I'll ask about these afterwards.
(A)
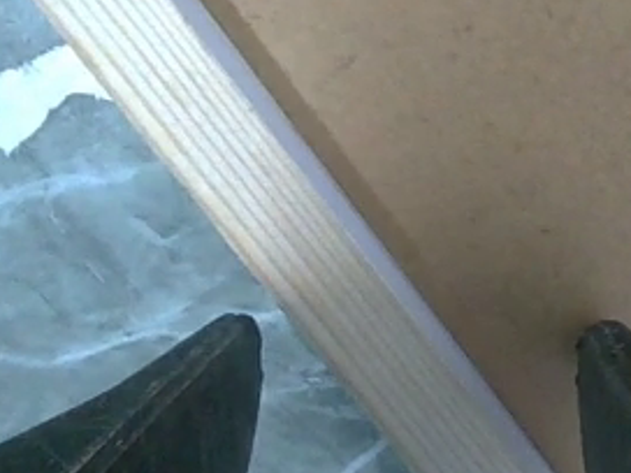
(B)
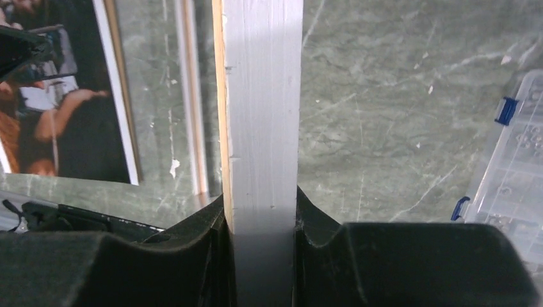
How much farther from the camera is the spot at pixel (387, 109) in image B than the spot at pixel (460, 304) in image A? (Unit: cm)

17.7 cm

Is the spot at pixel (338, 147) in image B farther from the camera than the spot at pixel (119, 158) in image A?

yep

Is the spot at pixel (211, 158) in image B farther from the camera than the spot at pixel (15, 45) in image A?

yep

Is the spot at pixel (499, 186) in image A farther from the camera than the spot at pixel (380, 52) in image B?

nope

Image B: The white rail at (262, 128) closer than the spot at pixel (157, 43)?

yep

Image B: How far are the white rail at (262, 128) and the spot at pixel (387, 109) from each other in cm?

about 29.4 cm

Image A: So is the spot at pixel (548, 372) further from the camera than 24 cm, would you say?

nope

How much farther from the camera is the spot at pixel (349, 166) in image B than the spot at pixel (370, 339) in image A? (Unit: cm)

21.0 cm

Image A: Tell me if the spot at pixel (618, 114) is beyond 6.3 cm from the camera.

yep

